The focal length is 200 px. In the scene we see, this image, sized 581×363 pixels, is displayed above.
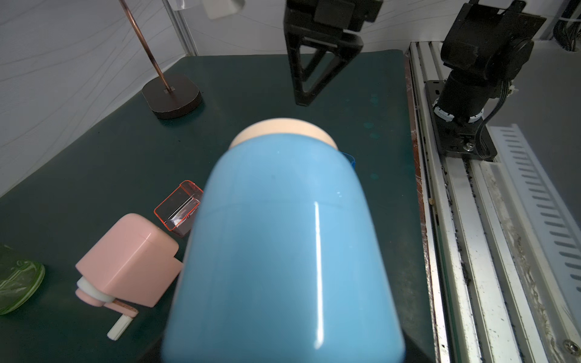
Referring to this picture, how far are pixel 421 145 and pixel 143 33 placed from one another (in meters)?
0.785

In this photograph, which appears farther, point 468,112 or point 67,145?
point 67,145

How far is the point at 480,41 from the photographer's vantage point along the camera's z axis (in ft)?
0.820

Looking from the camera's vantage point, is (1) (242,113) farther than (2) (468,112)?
Yes

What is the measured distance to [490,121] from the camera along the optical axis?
1.086 feet

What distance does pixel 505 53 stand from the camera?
0.243 m

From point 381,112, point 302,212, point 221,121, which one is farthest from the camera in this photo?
point 221,121

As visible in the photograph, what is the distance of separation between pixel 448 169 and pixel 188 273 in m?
0.349

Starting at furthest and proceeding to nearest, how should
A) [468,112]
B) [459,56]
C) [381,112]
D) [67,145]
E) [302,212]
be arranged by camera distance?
[67,145], [381,112], [468,112], [459,56], [302,212]

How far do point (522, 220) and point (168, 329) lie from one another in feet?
1.149

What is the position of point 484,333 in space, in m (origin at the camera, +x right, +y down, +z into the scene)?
(0.176, 0.132, 0.181)

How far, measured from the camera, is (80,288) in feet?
0.583

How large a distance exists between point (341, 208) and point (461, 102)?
1.204 feet

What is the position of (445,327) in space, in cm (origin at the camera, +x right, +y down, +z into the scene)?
(14.8, 13.3, 19.0)

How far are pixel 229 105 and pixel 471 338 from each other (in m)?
0.507

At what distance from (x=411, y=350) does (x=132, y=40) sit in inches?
31.96

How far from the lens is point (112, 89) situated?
21.31 inches

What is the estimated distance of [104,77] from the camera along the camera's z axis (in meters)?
0.522

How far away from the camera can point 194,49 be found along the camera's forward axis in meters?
0.745

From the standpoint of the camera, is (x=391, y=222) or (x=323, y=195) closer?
(x=323, y=195)

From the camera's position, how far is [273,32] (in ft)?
2.067

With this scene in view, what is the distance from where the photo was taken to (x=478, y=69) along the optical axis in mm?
264

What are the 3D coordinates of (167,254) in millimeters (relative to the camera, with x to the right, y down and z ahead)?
(-128, 79, 219)
